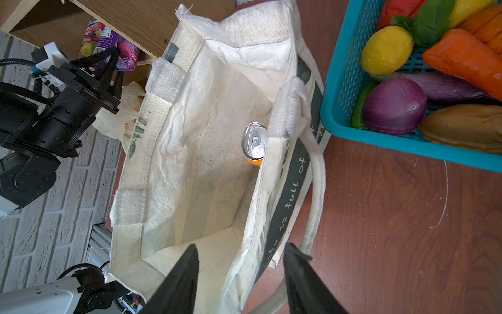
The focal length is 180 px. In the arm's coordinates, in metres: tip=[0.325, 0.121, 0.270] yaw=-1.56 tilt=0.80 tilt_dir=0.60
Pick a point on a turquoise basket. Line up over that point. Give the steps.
Turquoise basket: at (347, 79)
Going straight down, the gripper lands at: (310, 205)
Offset right in the image ≈ 0.073 m
Offset up in the image ≈ 0.173 m
Image right, in the arm's axes = (cos(yaw), sin(yaw)) = (cos(-1.56), sin(-1.56)) = (0.011, -1.000)
Image up, in the arm's axes = (-sin(yaw), cos(yaw)) = (1.000, 0.011)
Move = offset right × image right + offset up × image up = 0.073 × (0.011, -1.000) + 0.173 × (1.000, 0.011) = (0.174, -0.071) m
New position = tip + move = (0.325, 0.121) + (0.174, -0.071) = (0.499, 0.050) m
Distance to move = √(0.174² + (-0.071)²) = 0.188 m
Lined up already (within 0.02 m)? 0.188 ≥ 0.02, so no
